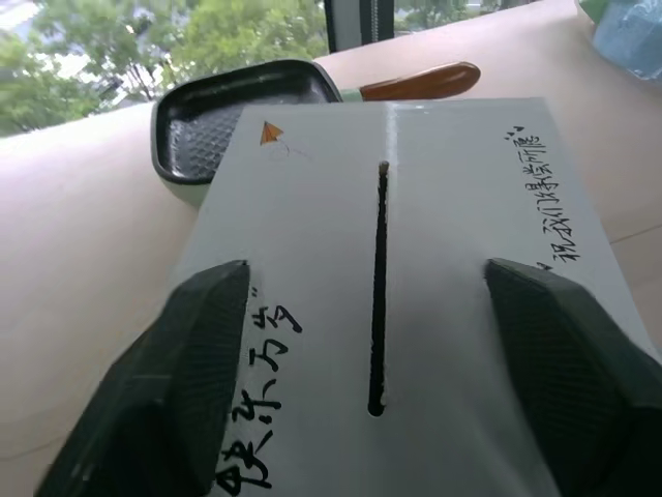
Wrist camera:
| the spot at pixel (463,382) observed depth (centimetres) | 9.0 |
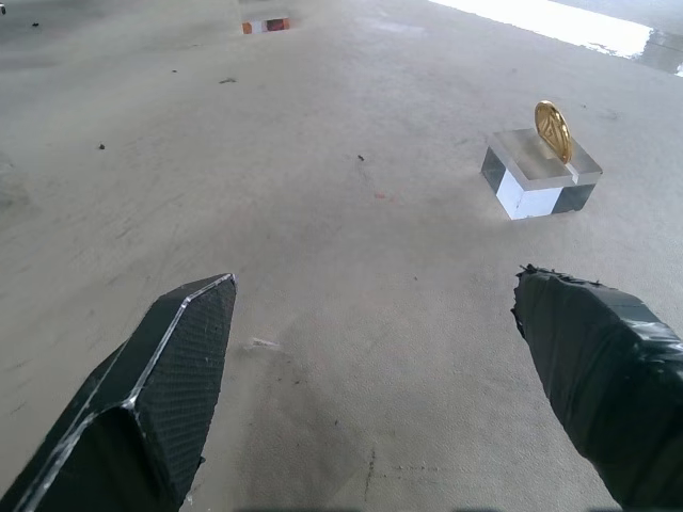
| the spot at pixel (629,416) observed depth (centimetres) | 6.4 |
